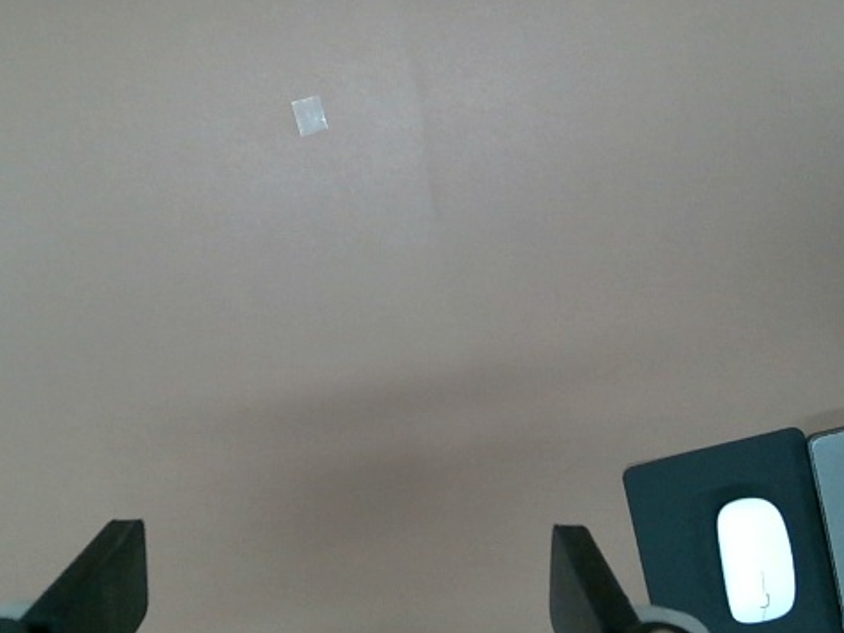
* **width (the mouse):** 60 millimetres
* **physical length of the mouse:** 112 millimetres
